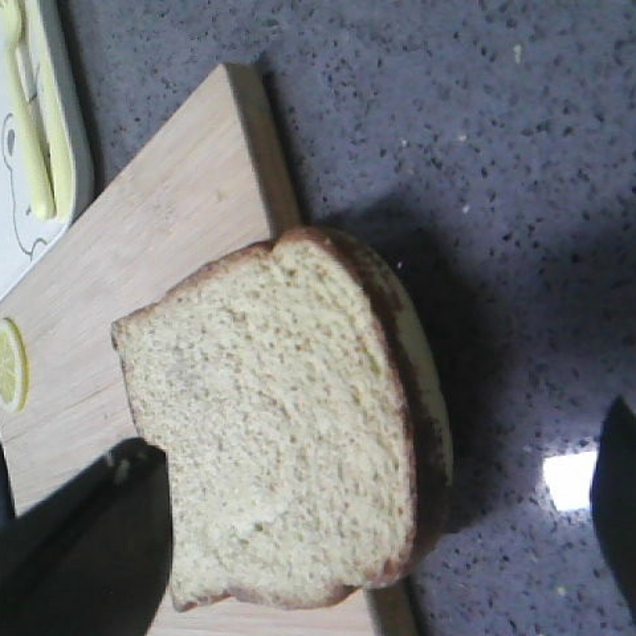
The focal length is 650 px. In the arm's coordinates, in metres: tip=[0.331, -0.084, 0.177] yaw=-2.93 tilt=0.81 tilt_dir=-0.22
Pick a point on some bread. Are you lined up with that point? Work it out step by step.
Bread: at (280, 374)
Spot straight below the gripper: (568, 413)
Offset right in the image: about -0.073 m
Offset up in the image: about 0.007 m
Image right, in the arm's axes = (cos(yaw), sin(yaw)) = (cos(-2.93), sin(-2.93)) = (-0.978, -0.210)
Image up, in the arm's axes = (-sin(yaw), cos(yaw)) = (0.210, -0.978)
Move = offset right * image right + offset up * image up = -0.073 * (-0.978, -0.210) + 0.007 * (0.210, -0.978) = (0.073, 0.008) m
Goal = tip + move = (0.331, -0.084) + (0.073, 0.008) = (0.404, -0.076) m
Length of the move = sqrt(0.073^2 + 0.008^2) = 0.073 m
Lined up (within 0.02 m)? 0.073 >= 0.02, so no
